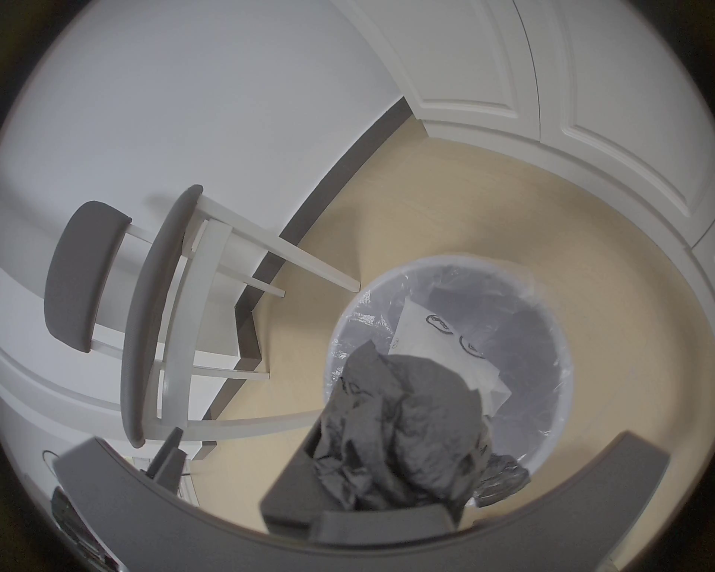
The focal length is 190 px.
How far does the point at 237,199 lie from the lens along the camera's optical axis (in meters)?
0.57

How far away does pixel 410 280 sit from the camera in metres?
0.20

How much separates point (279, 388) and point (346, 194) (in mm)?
767

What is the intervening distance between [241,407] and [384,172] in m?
1.17

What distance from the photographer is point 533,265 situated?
293 mm

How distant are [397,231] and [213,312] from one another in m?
0.80

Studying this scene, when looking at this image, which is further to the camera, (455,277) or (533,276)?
(533,276)

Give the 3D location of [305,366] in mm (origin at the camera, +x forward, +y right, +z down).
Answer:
(561, -162, 247)

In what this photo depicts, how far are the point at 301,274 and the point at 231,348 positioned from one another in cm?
40.3

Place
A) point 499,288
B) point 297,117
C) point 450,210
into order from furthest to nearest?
point 297,117 > point 450,210 > point 499,288

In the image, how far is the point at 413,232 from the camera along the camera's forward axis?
48.2 centimetres

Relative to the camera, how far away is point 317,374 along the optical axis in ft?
1.72

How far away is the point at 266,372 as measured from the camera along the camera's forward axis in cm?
65.7

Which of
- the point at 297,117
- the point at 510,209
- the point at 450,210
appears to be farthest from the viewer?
the point at 297,117

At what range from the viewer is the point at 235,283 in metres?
0.77

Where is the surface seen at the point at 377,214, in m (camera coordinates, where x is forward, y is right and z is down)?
(0.579, 0.063, -0.227)

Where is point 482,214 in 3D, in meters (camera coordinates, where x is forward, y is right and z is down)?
(0.385, 0.289, -0.170)

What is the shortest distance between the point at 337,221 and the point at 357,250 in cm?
18.0

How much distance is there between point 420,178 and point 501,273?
1.681 ft

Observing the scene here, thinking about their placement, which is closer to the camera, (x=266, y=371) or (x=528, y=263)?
(x=528, y=263)

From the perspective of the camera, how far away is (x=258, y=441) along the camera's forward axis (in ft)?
1.95

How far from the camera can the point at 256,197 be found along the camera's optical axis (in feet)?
1.98

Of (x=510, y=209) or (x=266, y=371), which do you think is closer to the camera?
(x=510, y=209)
